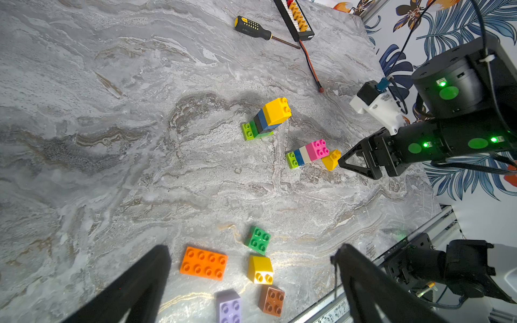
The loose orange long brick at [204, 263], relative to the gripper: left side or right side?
Hmm, left.
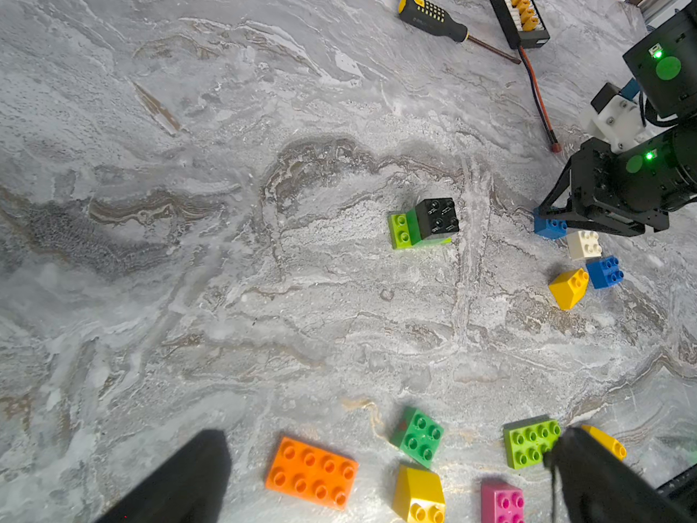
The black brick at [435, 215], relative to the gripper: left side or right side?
Hmm, right.
